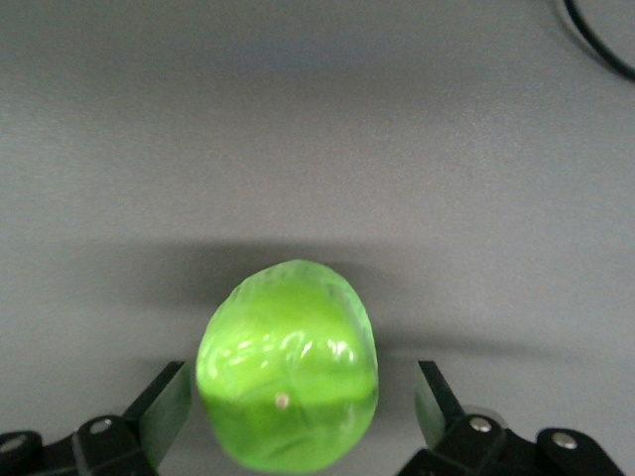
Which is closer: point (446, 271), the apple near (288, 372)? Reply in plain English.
Measured from the camera, the closer of point (446, 271) and the apple near (288, 372) is the apple near (288, 372).
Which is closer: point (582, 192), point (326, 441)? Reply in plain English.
Measured from the camera, the closer of point (582, 192) and point (326, 441) is point (326, 441).
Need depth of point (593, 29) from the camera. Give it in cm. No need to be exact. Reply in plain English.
The z-distance from the camera to point (593, 29) is 16 cm.
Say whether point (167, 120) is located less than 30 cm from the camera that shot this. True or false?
True.
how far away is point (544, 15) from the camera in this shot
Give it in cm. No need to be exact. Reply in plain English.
The distance from the camera to point (544, 15) comes out to 17 cm.
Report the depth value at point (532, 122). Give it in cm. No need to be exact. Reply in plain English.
Point (532, 122) is at a depth of 17 cm.
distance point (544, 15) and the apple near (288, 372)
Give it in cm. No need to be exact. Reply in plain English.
Taking depth into account, point (544, 15) and the apple near (288, 372) are 18 cm apart.
